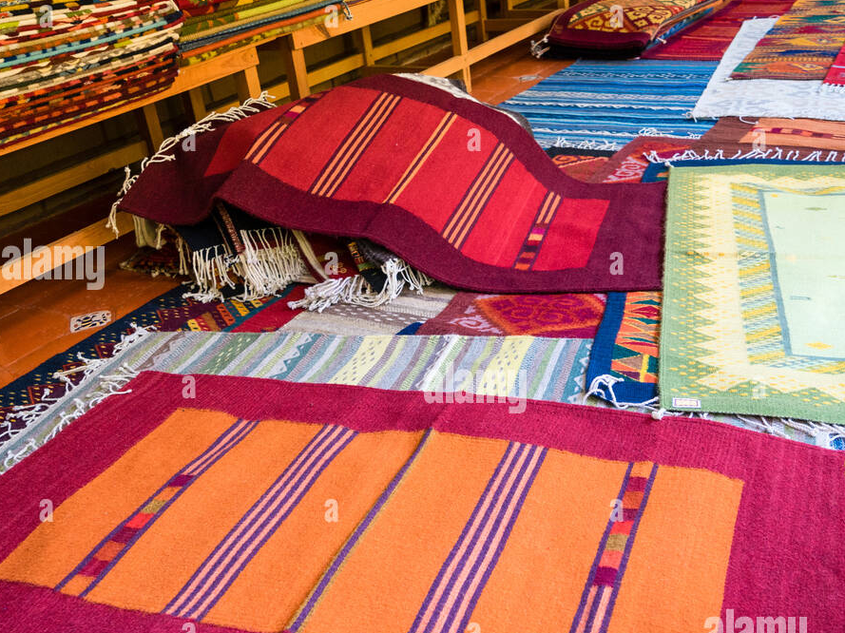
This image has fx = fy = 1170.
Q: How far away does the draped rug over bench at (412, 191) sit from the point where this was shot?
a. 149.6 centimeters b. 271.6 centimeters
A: b
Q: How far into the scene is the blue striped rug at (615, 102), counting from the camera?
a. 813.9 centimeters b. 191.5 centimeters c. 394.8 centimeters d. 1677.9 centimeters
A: c
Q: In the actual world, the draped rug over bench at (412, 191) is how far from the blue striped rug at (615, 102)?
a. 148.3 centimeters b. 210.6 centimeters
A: a
